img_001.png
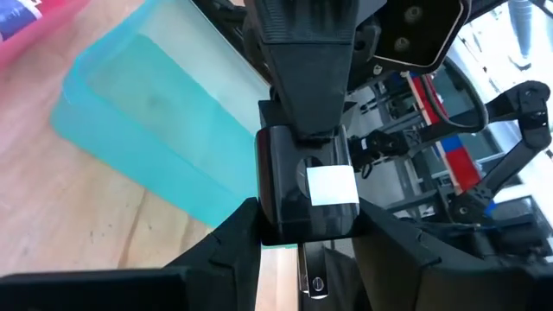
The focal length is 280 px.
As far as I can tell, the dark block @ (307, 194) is 0.084 m from the camera.
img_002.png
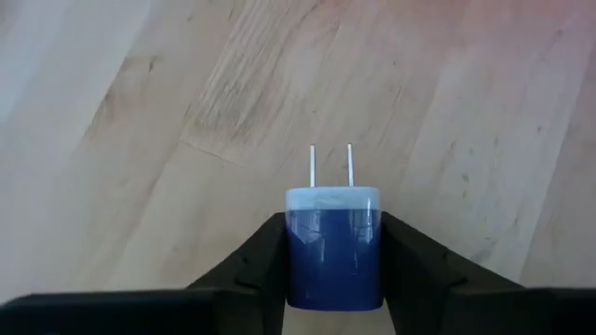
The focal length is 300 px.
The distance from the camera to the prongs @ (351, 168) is 0.091 m.
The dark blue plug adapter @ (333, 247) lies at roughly 0.082 m from the camera.
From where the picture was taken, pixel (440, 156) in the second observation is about 0.088 m away.
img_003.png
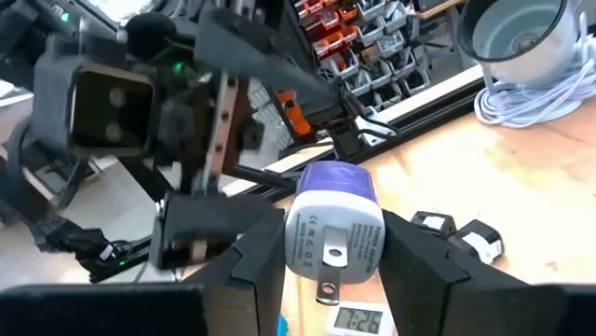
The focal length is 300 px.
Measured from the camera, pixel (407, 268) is 0.076 m away.
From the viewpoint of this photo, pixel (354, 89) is 2.003 m away.
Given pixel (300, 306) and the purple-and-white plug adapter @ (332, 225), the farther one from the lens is pixel (300, 306).
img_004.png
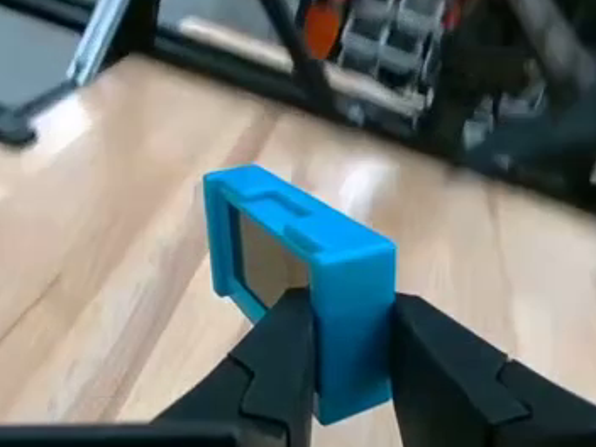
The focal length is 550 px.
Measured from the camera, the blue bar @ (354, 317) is 0.095 m away.
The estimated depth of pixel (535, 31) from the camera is 0.213 m.
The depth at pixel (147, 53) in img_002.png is 0.109 m.
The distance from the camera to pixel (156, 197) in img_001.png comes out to 0.247 m.
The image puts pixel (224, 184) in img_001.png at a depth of 0.324 m.
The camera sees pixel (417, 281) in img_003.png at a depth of 0.071 m.
